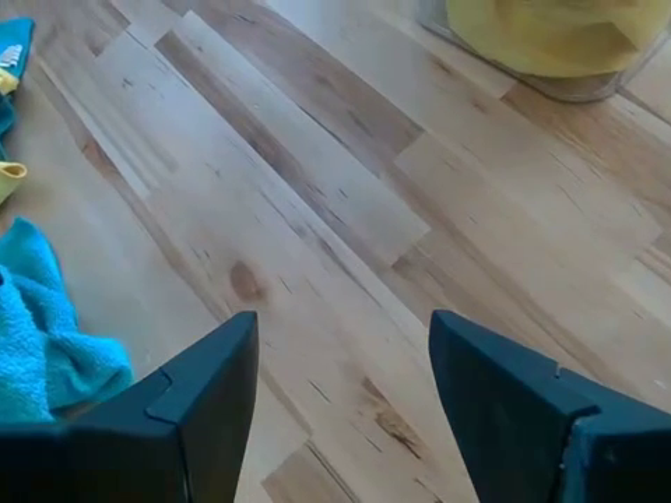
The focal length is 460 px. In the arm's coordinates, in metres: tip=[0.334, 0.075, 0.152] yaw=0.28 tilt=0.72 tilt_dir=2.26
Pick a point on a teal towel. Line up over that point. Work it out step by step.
Teal towel: pixel (30, 368)
Spot straight below the gripper: (422, 365)
Gap right in the image ≈ -0.217 m
Gap up in the image ≈ -0.002 m
Image right, in the arm's axes = (cos(yaw), sin(yaw)) = (cos(0.28), sin(0.28)) = (0.961, 0.276)
Image up, in the arm's axes = (-sin(yaw), cos(yaw)) = (-0.276, 0.961)
Move = gap right · image right + gap up · image up = -0.217 · (0.961, 0.276) + (-0.002) · (-0.276, 0.961) = (-0.208, -0.062) m
Target = tip + move = (0.334, 0.075) + (-0.208, -0.062) = (0.126, 0.013) m
Length of the move = √((-0.208)² + (-0.062)²) = 0.217 m
Already lined up (within 0.02 m)? 0.217 ≥ 0.02, so no
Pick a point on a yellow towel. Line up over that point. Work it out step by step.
Yellow towel: pixel (548, 37)
Spot straight below the gripper: (422, 365)
Gap right in the image ≈ 0.088 m
Gap up in the image ≈ 0.187 m
Image right, in the arm's axes = (cos(yaw), sin(yaw)) = (cos(0.28), sin(0.28)) = (0.961, 0.276)
Image up, in the arm's axes = (-sin(yaw), cos(yaw)) = (-0.276, 0.961)
Move = gap right · image right + gap up · image up = 0.088 · (0.961, 0.276) + 0.187 · (-0.276, 0.961) = (0.033, 0.204) m
Target = tip + move = (0.334, 0.075) + (0.033, 0.204) = (0.367, 0.279) m
Length of the move = √(0.033² + 0.204²) = 0.207 m
Already lined up (within 0.02 m)? 0.207 ≥ 0.02, so no
